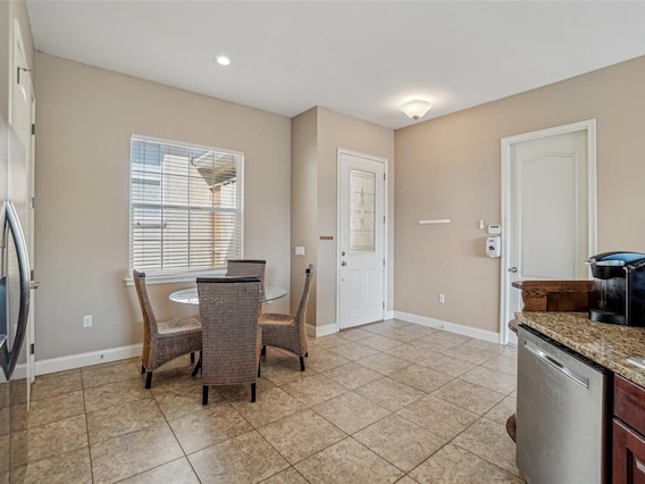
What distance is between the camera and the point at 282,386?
9.58ft

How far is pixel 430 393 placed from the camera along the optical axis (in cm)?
280

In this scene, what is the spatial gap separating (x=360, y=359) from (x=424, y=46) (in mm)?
2995

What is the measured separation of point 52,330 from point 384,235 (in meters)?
3.99

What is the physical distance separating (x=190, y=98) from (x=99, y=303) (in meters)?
2.39

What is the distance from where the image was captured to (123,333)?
3.54m

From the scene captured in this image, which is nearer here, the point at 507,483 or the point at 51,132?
the point at 507,483

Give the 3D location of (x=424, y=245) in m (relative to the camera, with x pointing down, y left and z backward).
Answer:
(0.05, -1.44, -4.84)

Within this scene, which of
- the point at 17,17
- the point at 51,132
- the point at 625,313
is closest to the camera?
the point at 625,313

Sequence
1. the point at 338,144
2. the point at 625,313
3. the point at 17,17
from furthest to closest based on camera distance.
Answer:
the point at 338,144 → the point at 17,17 → the point at 625,313

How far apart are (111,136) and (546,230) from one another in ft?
15.1

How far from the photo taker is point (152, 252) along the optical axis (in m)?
3.70

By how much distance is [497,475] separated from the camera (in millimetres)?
1840

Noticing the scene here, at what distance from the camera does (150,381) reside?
2.89m

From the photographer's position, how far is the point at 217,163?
415cm

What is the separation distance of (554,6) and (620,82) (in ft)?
4.50

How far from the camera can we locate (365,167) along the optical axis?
486cm

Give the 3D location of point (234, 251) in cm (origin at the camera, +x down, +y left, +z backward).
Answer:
(12, 109, -430)

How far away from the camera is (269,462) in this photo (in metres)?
1.95

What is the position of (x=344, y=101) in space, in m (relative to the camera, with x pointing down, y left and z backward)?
(-1.70, -0.27, -4.18)

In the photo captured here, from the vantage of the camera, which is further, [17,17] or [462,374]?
[462,374]

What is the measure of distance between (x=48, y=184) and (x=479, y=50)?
158 inches

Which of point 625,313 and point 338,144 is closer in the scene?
point 625,313
